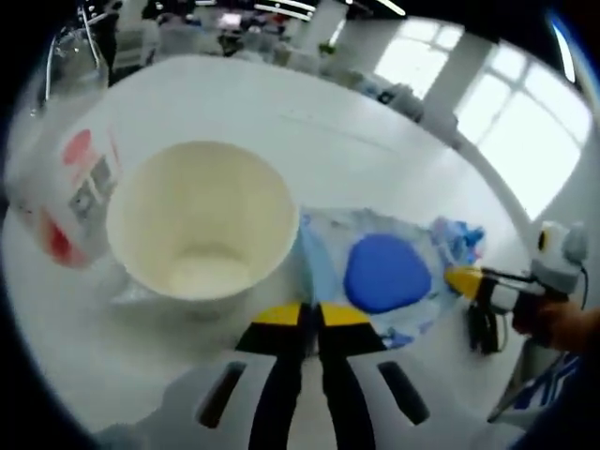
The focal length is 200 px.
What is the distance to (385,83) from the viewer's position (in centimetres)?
288.9

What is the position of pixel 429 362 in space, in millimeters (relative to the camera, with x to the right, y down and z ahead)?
(118, 137, 127)

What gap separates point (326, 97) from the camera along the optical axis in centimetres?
52.5

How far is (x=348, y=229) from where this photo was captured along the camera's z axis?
0.176 meters

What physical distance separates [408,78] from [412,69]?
7.50 inches

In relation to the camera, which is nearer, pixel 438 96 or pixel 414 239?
pixel 414 239

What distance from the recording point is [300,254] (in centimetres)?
14.8

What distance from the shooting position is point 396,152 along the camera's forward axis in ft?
1.372

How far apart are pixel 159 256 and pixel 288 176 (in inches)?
6.14

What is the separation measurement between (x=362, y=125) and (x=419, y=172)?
0.184 m

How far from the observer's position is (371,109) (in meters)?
0.668

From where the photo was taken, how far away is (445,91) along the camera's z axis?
1.816 m

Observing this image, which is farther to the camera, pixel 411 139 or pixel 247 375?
pixel 411 139

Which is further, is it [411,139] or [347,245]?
[411,139]

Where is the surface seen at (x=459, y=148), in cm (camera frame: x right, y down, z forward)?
(188.2, -88.3, 181.3)

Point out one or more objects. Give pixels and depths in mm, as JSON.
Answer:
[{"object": "wipes pack", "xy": [384, 272], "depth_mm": 162}]

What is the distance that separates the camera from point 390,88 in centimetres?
202.7

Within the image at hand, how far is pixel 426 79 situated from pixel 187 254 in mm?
3529
